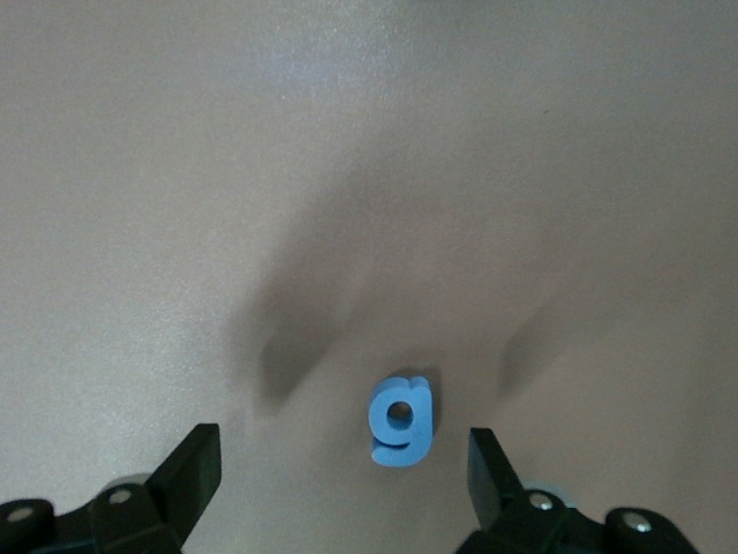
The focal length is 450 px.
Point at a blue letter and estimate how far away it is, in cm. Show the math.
Pixel: (404, 439)
Edges: (400, 377), (400, 466)
Size in the image = 466 − 377 = 89 px
Real size ≈ 3.4 cm
Depth = focal length × real size ÷ size in the image = 450 × 3.4 ÷ 89 = 17.2 cm
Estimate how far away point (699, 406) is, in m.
0.174
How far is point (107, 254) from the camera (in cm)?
15.7
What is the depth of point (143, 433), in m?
0.171
